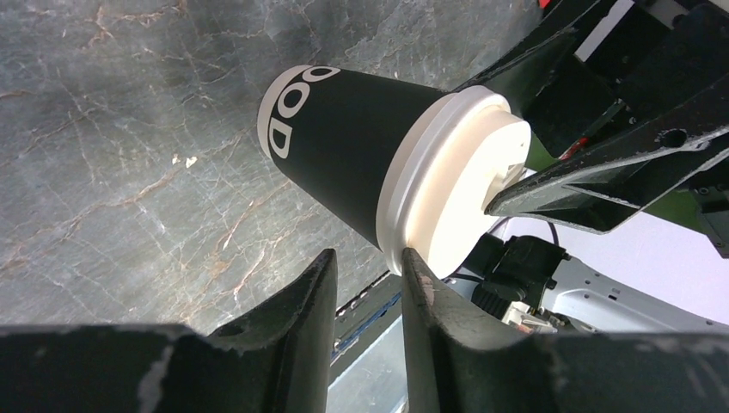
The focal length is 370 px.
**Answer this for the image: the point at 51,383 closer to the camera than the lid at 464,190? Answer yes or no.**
yes

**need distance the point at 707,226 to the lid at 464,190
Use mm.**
roughly 233 mm

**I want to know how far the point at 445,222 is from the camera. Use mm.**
Depth: 140 mm.

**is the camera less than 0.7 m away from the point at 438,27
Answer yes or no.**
yes

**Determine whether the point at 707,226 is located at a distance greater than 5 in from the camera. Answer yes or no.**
yes

